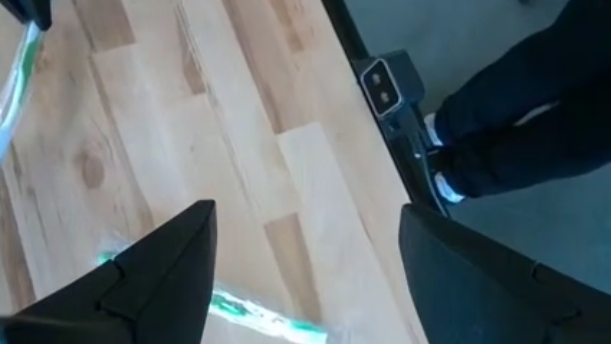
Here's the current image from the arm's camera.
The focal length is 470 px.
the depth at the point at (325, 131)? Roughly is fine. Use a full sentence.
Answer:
As far as I can tell, the point at (325, 131) is 423 mm from the camera.
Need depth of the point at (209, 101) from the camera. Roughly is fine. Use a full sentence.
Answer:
From where the picture was taken, the point at (209, 101) is about 403 mm away.
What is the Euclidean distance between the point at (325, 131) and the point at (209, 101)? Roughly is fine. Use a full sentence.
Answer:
Taking depth into account, the point at (325, 131) and the point at (209, 101) are 108 mm apart.
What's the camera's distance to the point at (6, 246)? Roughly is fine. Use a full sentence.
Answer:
The point at (6, 246) appears at a camera distance of 338 mm.
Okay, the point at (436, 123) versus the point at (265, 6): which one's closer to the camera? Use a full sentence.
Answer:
Comparing the point at (436, 123) with the point at (265, 6), the nearer to the camera is the point at (265, 6).
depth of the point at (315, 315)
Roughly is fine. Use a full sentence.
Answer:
The point at (315, 315) has a depth from the camera of 384 mm.
